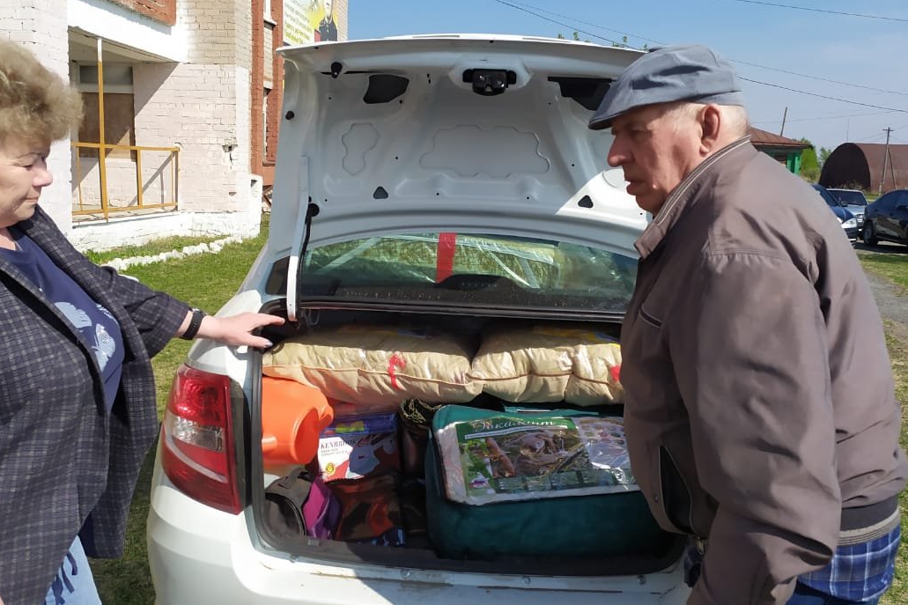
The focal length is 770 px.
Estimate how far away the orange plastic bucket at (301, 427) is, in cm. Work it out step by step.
Edge pixels: (295, 381), (295, 465)
Real size ≈ 26.7 cm
Size in the image = 465 − 381 = 84 px
Distance from the camera = focal length × real size / size in the image = 770 × 26.7 / 84 = 244.8 cm
